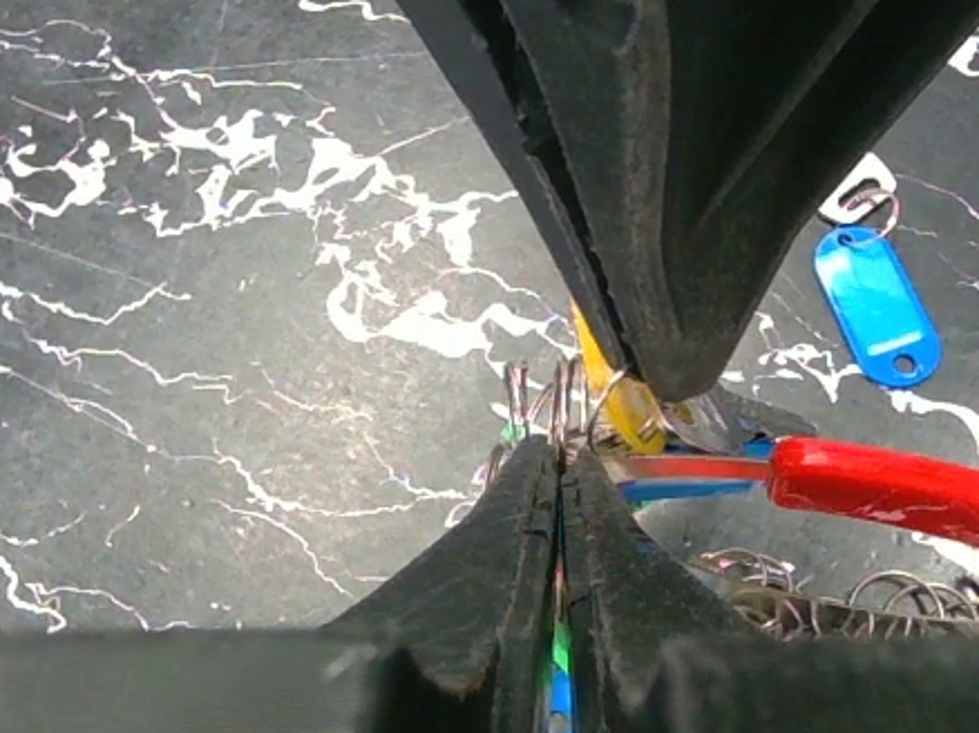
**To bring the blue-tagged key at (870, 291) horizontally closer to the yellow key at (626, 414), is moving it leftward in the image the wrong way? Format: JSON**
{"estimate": "no"}

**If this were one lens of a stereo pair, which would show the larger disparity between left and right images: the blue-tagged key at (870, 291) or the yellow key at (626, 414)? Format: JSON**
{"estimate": "the yellow key"}

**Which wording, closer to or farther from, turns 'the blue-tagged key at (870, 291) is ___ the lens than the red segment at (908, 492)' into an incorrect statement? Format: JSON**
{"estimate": "closer to"}

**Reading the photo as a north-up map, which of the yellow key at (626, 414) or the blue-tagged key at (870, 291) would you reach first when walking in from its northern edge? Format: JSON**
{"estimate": "the blue-tagged key"}

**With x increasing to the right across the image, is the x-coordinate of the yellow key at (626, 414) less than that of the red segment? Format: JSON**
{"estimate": "yes"}

